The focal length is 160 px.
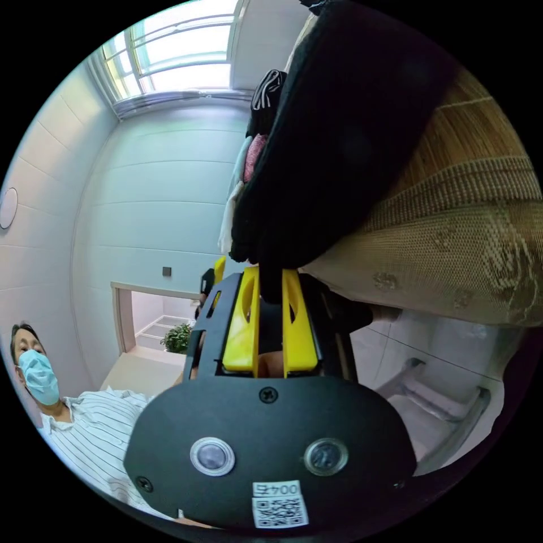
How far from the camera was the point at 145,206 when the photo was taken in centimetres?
175.8

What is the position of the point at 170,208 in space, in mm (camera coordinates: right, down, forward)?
(-1474, -983, 1859)

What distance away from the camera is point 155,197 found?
5.862 ft

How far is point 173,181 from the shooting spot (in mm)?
1824

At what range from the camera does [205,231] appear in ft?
6.553

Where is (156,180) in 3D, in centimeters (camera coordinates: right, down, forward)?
(-179.1, -147.1, 175.3)

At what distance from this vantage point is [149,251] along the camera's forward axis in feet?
6.026

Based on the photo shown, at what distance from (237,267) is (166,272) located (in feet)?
3.427

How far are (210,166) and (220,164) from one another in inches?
6.16

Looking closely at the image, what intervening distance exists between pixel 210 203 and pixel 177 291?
129.5 cm

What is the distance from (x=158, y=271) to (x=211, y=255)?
2.723 ft

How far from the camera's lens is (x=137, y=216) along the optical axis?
5.722ft

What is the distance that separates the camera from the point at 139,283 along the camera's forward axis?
1823 mm

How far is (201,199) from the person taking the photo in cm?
194.7

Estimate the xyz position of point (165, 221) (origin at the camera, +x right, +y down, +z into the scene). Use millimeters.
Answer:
(-1535, -792, 1860)

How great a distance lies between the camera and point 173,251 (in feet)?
6.306

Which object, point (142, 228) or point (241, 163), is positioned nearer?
point (241, 163)

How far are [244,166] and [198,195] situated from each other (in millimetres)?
1388

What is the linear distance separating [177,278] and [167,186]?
1393 millimetres
